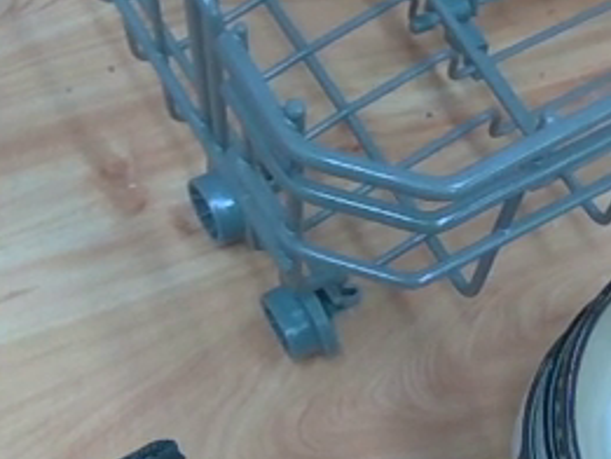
Q: So which is further, the point at <427, 19> or the point at <150, 38>? Answer in JSON.
A: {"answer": "point at <427, 19>"}
Q: Compare the depth of the point at <591, 427> and the point at <417, 66>; which is closer to the camera? Answer in JSON.
A: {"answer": "point at <591, 427>"}
Q: Could you tell me how far apart the point at <427, 19> and the point at <591, 427> really are? Answer in centimeters. Answer in JSON.
A: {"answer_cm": 21.5}
Q: Depth of the point at <324, 314> from the viewer? Answer in centimeters. Answer in JSON.
A: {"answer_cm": 35.5}
Q: Determine the distance from the point at <324, 314> to the point at <417, 66>. Answer in centimeters. Answer in JSON.
A: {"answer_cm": 12.9}
